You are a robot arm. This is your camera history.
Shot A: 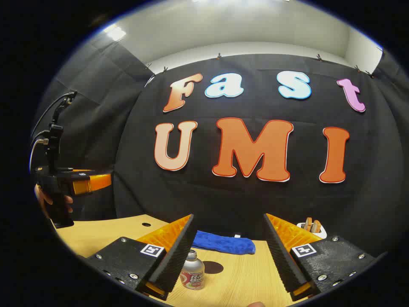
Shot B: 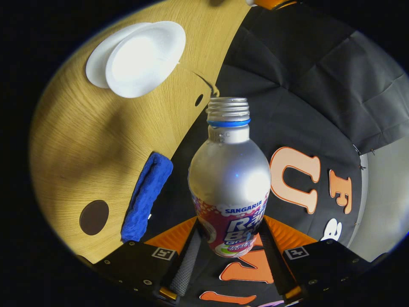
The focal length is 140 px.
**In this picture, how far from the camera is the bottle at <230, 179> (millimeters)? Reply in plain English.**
The estimated depth of the bottle at <230, 179> from the camera is 72mm.

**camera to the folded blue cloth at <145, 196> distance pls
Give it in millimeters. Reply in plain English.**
Measured from the camera, the folded blue cloth at <145, 196> is 251mm away.

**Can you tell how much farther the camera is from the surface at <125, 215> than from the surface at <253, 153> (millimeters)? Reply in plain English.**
Along the optical axis, the surface at <125, 215> is offset behind the surface at <253, 153> by 149mm.

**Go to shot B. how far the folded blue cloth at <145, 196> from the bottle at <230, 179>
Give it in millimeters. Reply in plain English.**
The segment joining the folded blue cloth at <145, 196> and the bottle at <230, 179> has a length of 241mm.

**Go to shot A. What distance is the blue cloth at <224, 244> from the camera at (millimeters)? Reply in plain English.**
The z-distance from the camera to the blue cloth at <224, 244> is 477mm.

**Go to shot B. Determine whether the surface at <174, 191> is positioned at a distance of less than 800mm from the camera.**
Yep.

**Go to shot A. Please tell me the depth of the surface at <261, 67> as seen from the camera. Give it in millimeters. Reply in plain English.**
The surface at <261, 67> appears at a camera distance of 684mm.

